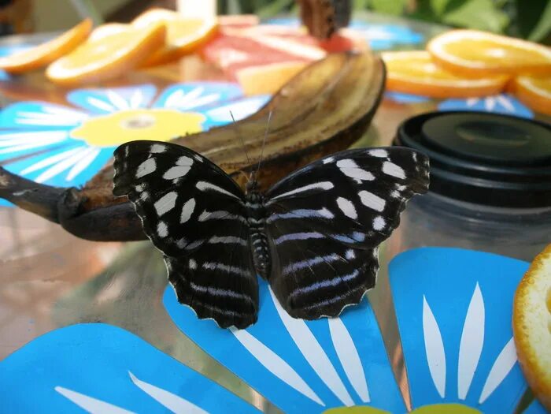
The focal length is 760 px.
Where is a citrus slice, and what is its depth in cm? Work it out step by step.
Location: (433, 77)
Edge pixels: (387, 68), (501, 90)
Apparent size = √((501 - 387)² + (90 - 68)²) = 116 px
Actual size ≈ 4.4 cm
Depth = focal length × actual size / apparent size = 760 × 4.4 / 116 = 28.8 cm
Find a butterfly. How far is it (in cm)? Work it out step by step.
Location: (269, 225)
Edge pixels: (144, 225), (397, 225)
Apparent size = 397 - 144 = 253 px
Actual size ≈ 5.6 cm
Depth = focal length × actual size / apparent size = 760 × 5.6 / 253 = 16.8 cm
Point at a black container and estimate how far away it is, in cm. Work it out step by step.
Location: (479, 183)
Edge pixels: (396, 137), (550, 224)
Apparent size = √((550 - 396)² + (224 - 137)²) = 177 px
Actual size ≈ 4.9 cm
Depth = focal length × actual size / apparent size = 760 × 4.9 / 177 = 21.0 cm
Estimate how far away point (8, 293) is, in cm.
17.9
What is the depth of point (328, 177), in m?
0.169
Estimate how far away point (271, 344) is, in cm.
16.7
